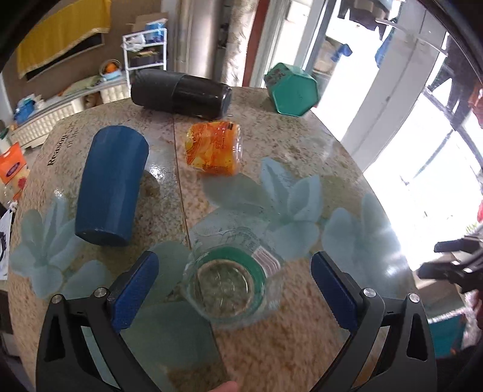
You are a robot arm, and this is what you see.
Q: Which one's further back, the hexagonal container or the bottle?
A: the hexagonal container
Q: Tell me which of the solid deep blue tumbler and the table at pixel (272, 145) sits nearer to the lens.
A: the solid deep blue tumbler
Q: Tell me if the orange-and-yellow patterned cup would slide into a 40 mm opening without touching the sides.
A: nope
